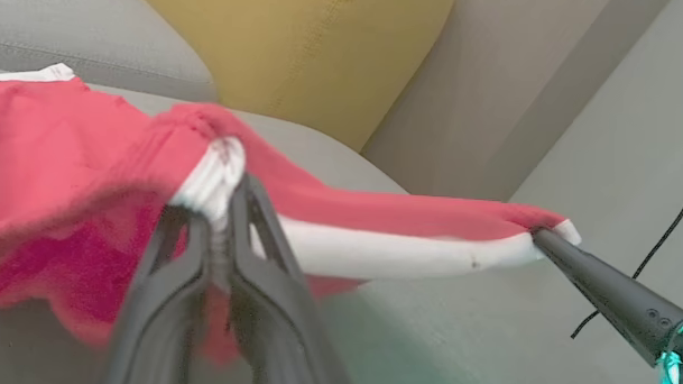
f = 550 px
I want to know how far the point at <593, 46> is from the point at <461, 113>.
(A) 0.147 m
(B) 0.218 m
B
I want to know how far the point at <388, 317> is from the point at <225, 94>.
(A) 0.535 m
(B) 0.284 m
A
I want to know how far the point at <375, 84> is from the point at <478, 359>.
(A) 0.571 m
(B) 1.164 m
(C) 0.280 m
A
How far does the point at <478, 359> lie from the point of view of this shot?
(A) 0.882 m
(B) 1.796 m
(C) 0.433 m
C
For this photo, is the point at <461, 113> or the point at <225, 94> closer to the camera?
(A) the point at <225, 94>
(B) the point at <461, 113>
A
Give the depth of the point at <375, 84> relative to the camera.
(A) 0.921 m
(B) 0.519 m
A
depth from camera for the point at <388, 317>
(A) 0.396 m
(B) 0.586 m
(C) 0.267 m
A
